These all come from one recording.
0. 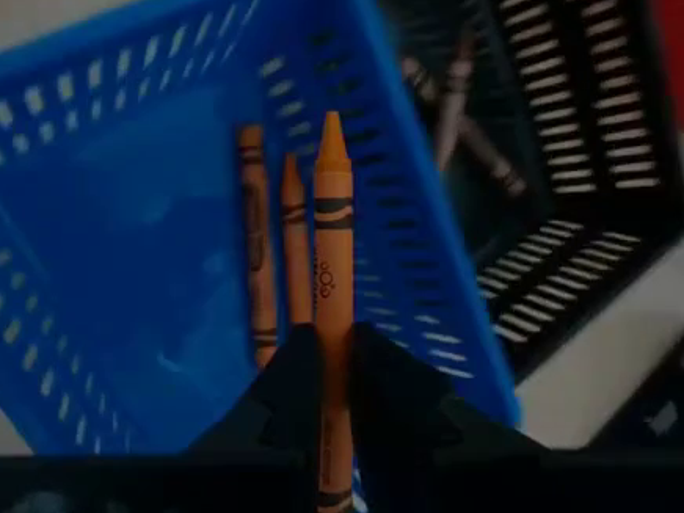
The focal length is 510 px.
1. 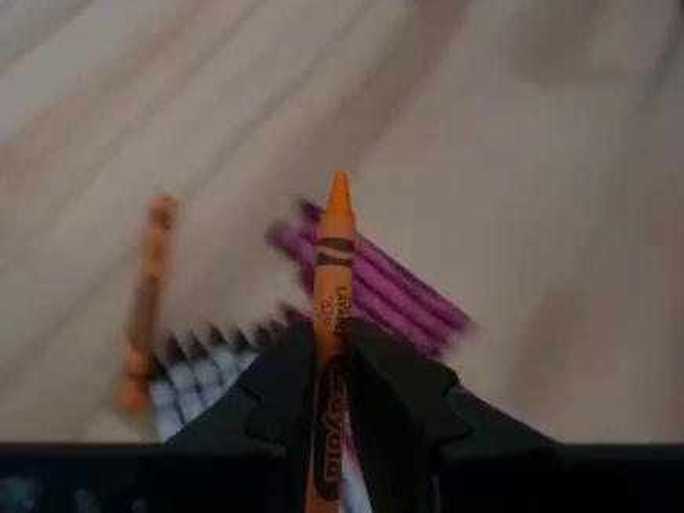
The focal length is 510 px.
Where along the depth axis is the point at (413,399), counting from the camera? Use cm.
7.1
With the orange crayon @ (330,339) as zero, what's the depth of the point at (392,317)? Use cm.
11.4
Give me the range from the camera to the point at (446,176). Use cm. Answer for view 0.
21.6
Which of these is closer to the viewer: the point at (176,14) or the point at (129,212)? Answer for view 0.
point at (176,14)
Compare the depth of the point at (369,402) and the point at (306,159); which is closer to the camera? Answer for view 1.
point at (369,402)
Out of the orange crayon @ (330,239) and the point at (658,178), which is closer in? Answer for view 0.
orange crayon @ (330,239)
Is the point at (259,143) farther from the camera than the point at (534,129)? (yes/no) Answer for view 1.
No.
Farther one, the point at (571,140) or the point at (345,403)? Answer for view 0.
point at (571,140)
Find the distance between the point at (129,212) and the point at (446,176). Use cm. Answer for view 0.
12.7
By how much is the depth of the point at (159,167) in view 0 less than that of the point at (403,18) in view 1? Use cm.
11.9
